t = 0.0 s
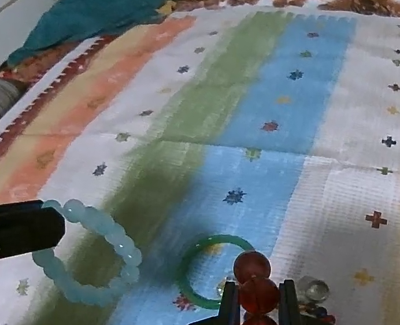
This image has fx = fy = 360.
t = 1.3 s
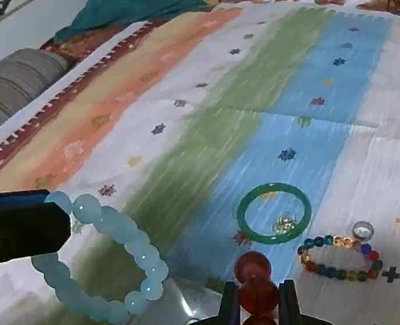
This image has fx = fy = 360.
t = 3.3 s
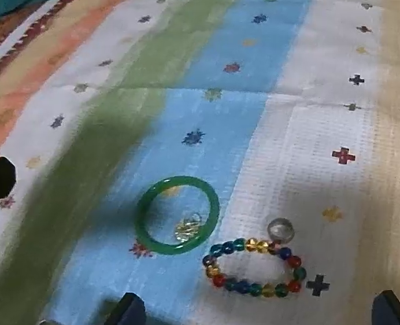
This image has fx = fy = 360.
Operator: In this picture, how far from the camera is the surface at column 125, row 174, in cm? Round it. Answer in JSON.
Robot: {"estimate_cm": 34}
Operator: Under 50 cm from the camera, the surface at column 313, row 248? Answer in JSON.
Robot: {"estimate": true}
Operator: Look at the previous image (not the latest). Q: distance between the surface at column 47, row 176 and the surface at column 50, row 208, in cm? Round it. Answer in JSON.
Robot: {"estimate_cm": 42}
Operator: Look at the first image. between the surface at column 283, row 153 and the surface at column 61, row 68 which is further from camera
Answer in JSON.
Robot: {"estimate": "surface at column 61, row 68"}
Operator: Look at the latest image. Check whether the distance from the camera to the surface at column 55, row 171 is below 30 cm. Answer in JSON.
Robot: {"estimate": false}
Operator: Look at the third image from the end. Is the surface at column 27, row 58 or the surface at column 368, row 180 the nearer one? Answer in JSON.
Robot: {"estimate": "surface at column 368, row 180"}
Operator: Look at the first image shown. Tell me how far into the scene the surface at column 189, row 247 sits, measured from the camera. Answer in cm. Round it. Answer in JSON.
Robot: {"estimate_cm": 33}
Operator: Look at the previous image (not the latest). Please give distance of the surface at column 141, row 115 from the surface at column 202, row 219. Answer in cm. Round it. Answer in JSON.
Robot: {"estimate_cm": 24}
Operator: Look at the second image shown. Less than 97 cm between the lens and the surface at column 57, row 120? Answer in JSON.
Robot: {"estimate": true}
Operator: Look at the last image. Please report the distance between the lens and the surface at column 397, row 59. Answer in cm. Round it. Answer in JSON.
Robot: {"estimate_cm": 35}
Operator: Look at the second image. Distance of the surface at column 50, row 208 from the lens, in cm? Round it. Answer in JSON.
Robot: {"estimate_cm": 12}
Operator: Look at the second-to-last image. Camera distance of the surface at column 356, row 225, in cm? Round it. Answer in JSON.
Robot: {"estimate_cm": 30}
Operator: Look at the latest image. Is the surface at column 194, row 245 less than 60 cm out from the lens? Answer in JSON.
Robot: {"estimate": true}
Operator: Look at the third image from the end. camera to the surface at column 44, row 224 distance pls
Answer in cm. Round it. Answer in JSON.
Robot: {"estimate_cm": 15}
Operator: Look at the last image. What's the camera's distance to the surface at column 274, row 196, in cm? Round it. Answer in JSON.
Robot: {"estimate_cm": 28}
